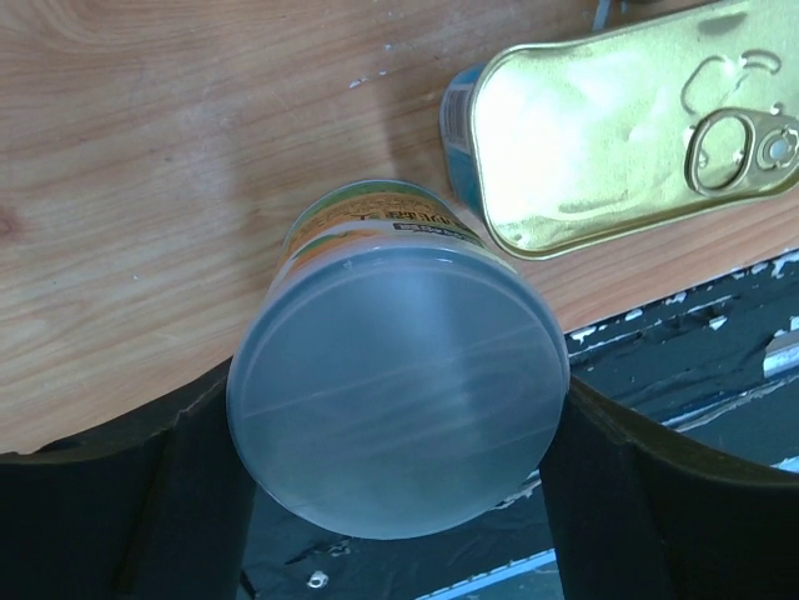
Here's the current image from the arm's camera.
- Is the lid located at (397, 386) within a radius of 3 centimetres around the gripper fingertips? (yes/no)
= No.
